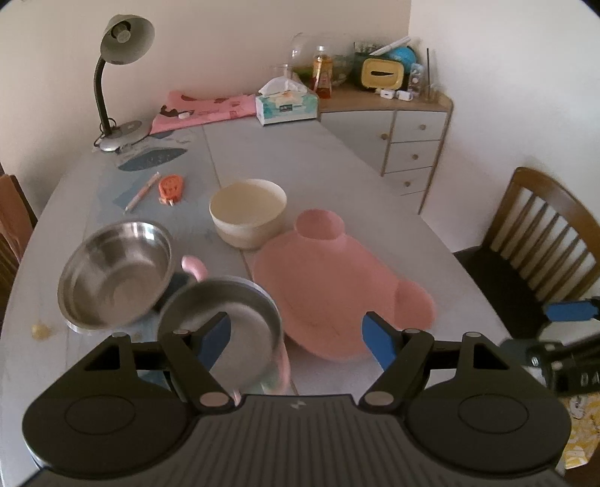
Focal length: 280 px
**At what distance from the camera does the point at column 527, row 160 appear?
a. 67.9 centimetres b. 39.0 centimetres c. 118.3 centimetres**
a

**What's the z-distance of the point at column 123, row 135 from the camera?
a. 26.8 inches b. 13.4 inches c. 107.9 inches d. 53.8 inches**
a

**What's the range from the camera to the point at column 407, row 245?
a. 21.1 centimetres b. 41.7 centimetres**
b

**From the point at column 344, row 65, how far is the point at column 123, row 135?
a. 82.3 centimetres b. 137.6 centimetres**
a

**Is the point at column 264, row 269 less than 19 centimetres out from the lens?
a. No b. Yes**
a

